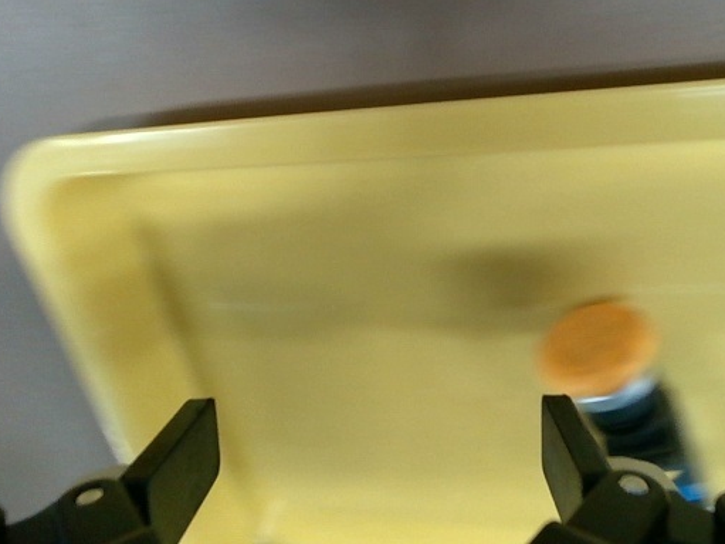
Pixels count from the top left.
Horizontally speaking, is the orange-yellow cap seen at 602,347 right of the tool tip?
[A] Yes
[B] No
A

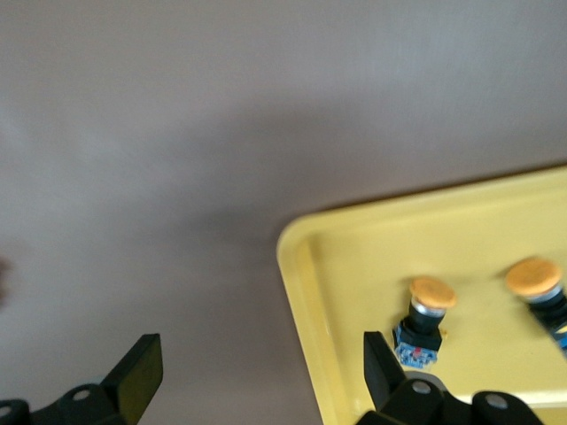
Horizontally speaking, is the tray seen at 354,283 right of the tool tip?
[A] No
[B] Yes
B

